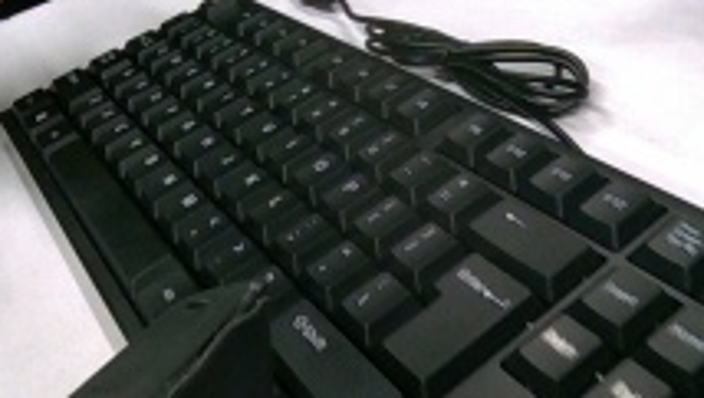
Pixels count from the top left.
Determine whether the point at (x=93, y=11) or the point at (x=412, y=159) is closer to the camera.
Answer: The point at (x=412, y=159)
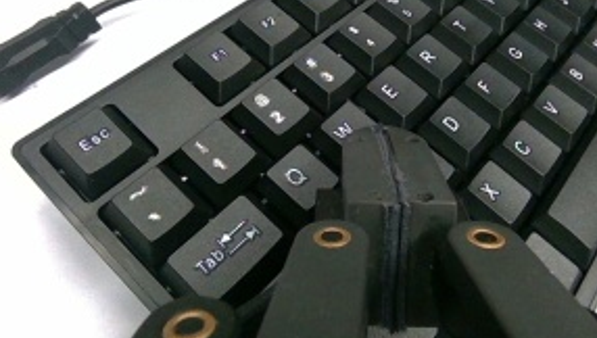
Determine whether the point at (x=524, y=74) or the point at (x=245, y=151) is closer to the camera.
Answer: The point at (x=245, y=151)
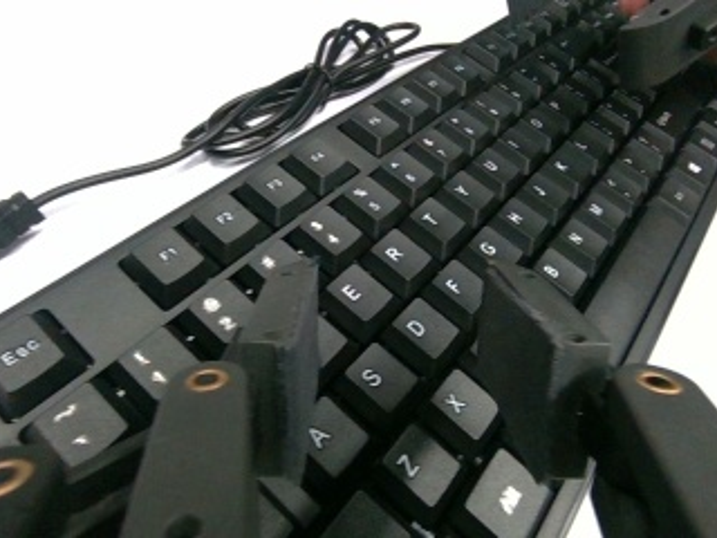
Determine whether the point at (x=612, y=301) or the point at (x=579, y=436) is closer to the camera.
Answer: The point at (x=579, y=436)
